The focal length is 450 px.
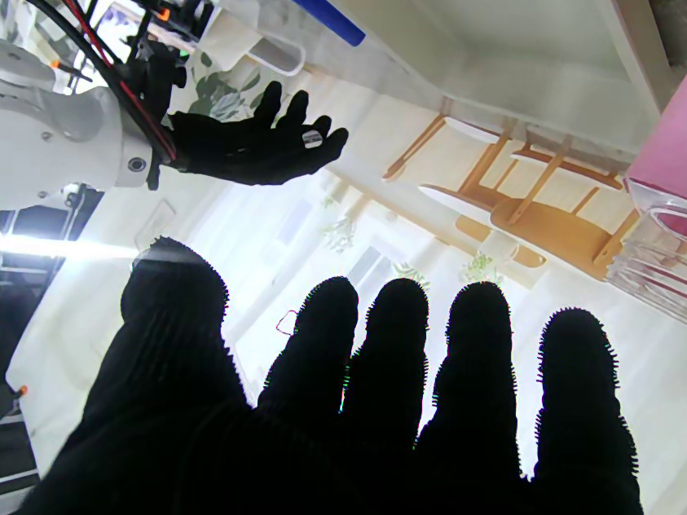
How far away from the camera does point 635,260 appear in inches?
5.43

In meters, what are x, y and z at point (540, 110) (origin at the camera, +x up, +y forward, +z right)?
(0.117, 0.346, 0.157)

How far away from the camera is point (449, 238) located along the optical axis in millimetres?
613

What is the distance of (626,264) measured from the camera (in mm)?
141

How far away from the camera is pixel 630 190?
0.136 m

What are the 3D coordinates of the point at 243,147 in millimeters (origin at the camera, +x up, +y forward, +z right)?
(96, 394, -87)

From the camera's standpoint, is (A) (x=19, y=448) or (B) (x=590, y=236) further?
(A) (x=19, y=448)

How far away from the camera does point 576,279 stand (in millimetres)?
480

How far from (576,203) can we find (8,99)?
543 mm

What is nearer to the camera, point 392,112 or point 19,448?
point 392,112

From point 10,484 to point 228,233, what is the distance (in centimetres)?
264.6

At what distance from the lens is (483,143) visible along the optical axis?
660mm

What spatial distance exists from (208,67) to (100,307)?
65.0cm

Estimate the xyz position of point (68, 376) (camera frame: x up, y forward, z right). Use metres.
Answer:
(-0.282, 1.088, -0.652)

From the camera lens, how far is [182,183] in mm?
1098

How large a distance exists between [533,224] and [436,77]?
241mm

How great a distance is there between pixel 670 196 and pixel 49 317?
1.436 metres

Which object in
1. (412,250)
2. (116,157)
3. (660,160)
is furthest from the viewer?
(412,250)

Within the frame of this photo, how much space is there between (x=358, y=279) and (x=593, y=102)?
1.433 feet

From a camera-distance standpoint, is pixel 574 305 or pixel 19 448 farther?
pixel 19 448

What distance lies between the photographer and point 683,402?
379mm

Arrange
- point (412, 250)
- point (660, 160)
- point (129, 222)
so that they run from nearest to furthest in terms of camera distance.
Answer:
point (660, 160) < point (412, 250) < point (129, 222)

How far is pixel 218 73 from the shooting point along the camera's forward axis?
1.126m
